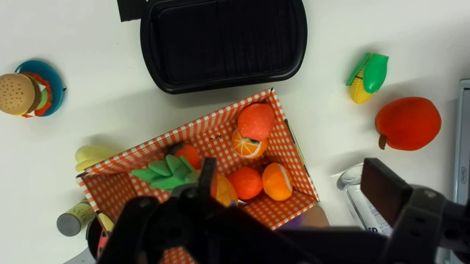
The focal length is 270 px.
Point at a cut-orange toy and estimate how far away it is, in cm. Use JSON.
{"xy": [248, 147], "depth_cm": 40.3}
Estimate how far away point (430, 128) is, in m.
0.366
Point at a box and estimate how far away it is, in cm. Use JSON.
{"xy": [108, 183], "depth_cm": 35.8}
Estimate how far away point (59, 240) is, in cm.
54.0
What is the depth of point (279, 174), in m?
0.386
